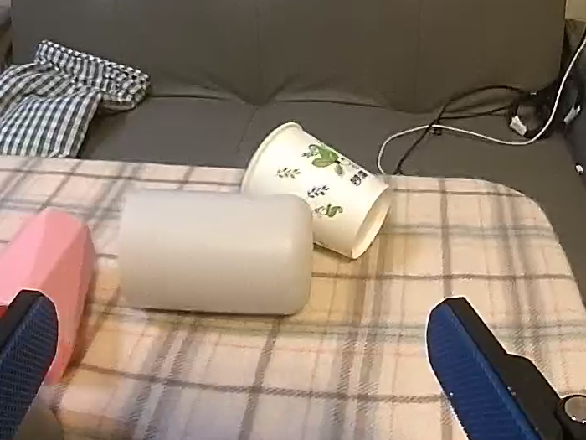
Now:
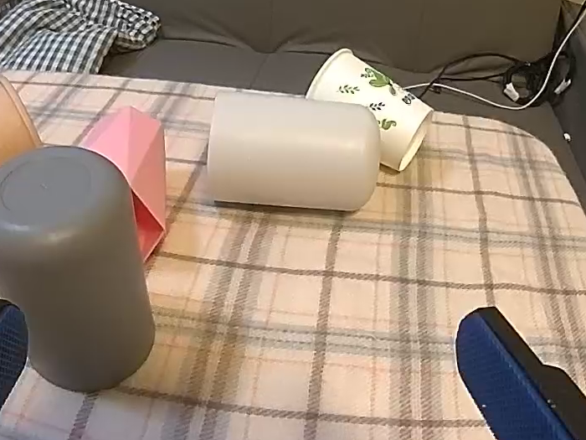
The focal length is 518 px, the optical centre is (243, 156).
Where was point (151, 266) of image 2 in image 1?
[69, 380]
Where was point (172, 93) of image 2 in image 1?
[120, 176]
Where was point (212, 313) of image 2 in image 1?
[124, 434]
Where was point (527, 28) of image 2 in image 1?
[531, 55]
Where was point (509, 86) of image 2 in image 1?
[515, 119]
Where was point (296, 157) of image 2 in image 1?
[213, 264]
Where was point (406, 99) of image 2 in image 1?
[355, 178]
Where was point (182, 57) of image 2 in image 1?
[170, 115]
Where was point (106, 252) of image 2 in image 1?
out of view
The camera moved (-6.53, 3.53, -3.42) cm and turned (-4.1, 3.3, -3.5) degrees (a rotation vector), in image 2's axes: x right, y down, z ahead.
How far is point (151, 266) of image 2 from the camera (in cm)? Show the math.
Same point in image 1: (69, 380)
Lens distortion: too large to triangulate
Estimated depth ≈ 29.7 cm
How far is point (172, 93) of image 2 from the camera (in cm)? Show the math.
Same point in image 1: (120, 176)
Lens distortion: small
With the camera's turn undone = (120, 176) rotated by (4.1, -3.3, 3.5) degrees = (88, 130)
Parallax in x = 88 - 172 = -84 px
Pixels from centre = 88 - 243 = -155 px
Depth = (focal length * move right - pixels from centre * move ahead) / parallax = (518 * (-6.53) - (-155) * (-3.42)) / (-84) = (-3382.54 - 530.1) / (-84) = -3912.64 / (-84) = 46.6 cm
